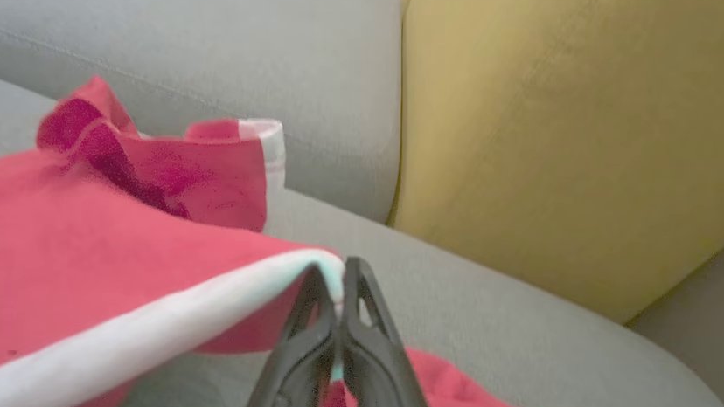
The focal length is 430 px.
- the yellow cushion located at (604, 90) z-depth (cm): 36.6
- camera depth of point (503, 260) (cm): 47.5
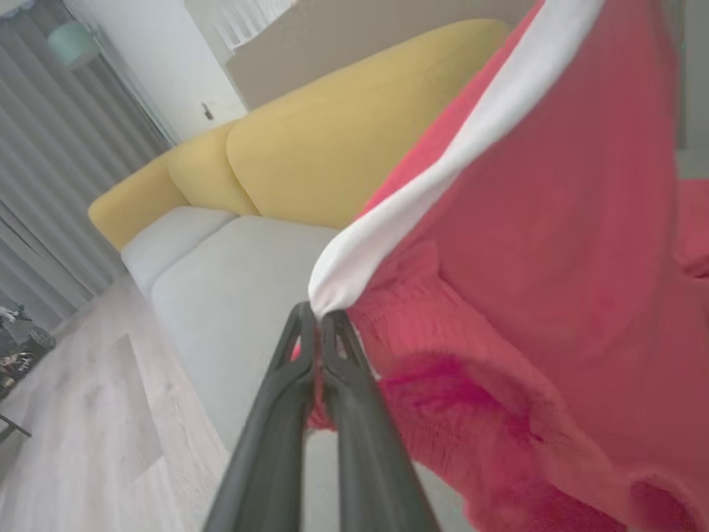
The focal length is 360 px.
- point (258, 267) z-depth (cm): 100.4
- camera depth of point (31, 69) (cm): 253.1
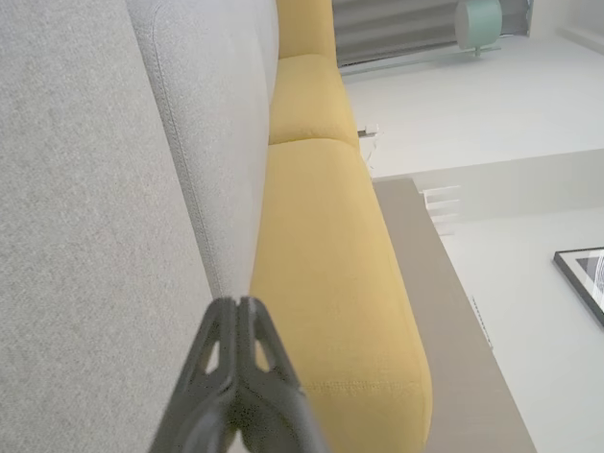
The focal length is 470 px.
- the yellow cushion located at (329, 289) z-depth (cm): 99.1
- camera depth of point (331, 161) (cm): 153.6
